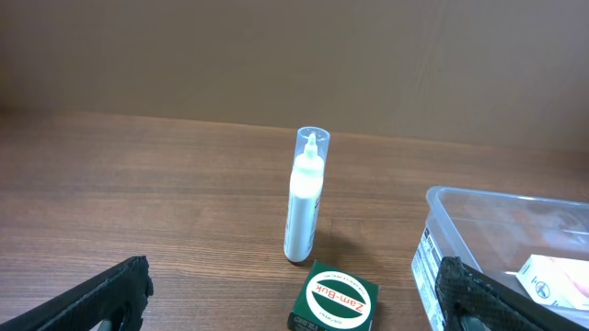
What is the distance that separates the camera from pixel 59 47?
543 mm

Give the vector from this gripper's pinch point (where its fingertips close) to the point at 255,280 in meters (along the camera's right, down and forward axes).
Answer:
(-0.038, 0.079, 0.199)

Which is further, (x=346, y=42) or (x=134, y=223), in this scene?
(x=346, y=42)

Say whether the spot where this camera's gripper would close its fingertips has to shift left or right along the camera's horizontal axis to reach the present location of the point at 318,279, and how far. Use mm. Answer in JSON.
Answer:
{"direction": "right", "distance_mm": 23}

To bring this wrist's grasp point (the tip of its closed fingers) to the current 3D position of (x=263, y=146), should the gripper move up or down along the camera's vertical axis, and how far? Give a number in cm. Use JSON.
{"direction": "up", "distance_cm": 7.0}

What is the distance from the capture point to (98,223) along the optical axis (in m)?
0.339

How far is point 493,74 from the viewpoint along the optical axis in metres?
0.583

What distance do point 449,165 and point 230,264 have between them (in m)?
0.446

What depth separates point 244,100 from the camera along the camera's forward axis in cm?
60.3

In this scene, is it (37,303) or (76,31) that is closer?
(37,303)

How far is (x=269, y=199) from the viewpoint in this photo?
0.411 metres

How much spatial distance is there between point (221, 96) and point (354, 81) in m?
0.266

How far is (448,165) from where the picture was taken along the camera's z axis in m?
0.560

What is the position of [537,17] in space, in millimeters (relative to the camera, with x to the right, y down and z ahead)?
(435, -268, 529)

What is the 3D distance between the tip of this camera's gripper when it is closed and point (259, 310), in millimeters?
200

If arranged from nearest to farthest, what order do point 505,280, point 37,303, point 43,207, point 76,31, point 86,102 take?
point 37,303 < point 505,280 < point 43,207 < point 76,31 < point 86,102

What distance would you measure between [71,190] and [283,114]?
15.05 inches

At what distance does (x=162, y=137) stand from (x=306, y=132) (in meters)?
0.365

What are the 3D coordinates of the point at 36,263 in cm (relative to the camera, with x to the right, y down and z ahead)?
(-25.0, 9.4, 28.6)

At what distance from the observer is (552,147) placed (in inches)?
26.38

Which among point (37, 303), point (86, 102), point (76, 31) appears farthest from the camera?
point (86, 102)

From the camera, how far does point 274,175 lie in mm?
469

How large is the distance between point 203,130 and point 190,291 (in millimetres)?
370

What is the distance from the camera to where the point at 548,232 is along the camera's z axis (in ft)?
1.014

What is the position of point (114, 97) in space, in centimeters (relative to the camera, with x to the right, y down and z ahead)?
(-36.2, -14.0, 59.4)

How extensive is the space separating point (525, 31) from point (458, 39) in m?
0.122

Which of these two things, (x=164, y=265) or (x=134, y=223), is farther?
(x=134, y=223)
